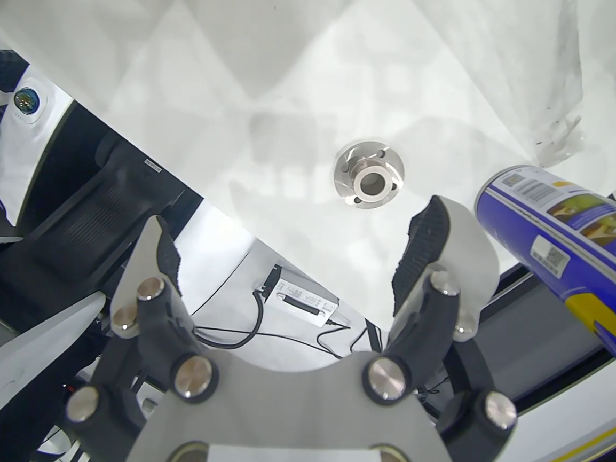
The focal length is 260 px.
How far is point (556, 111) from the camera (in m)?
0.18
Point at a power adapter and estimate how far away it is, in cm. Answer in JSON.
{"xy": [306, 302], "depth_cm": 95.6}
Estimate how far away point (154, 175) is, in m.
0.58
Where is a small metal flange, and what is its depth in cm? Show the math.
Pixel: (369, 183)
Edge pixels: (332, 175), (404, 175)
Span in the image = 404 - 332 = 72 px
Physical span: about 5.8 cm
Depth = focal length * physical span / span in the image = 260 * 5.8 / 72 = 20.9 cm
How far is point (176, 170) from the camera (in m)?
0.23
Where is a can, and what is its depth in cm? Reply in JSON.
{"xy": [561, 246], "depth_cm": 13.4}
